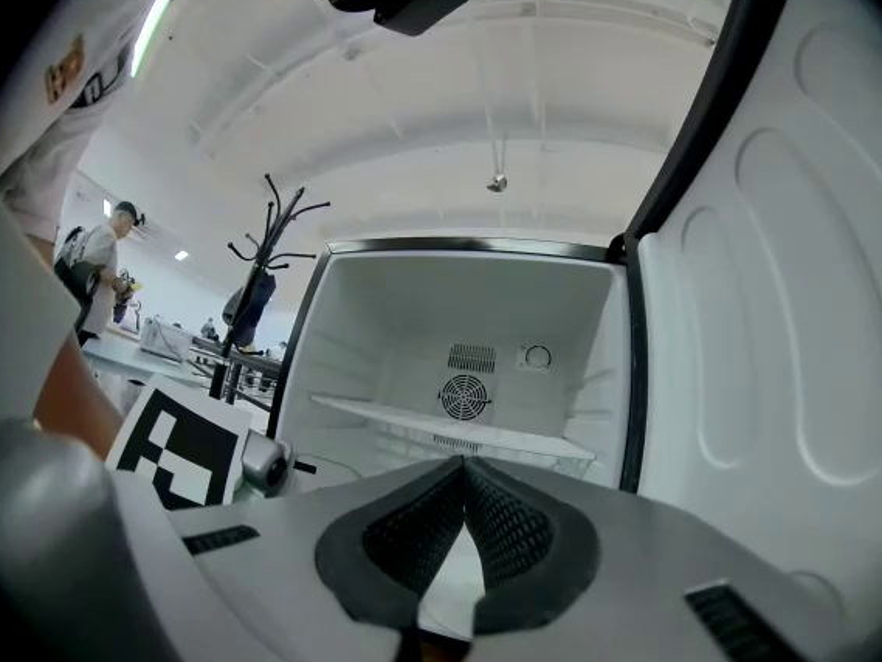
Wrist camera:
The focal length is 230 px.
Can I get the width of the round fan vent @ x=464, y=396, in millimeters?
87
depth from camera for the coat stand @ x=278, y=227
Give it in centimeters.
92.9
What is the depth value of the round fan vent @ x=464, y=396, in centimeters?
44.1
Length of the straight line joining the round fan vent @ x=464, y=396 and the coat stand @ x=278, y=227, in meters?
1.225
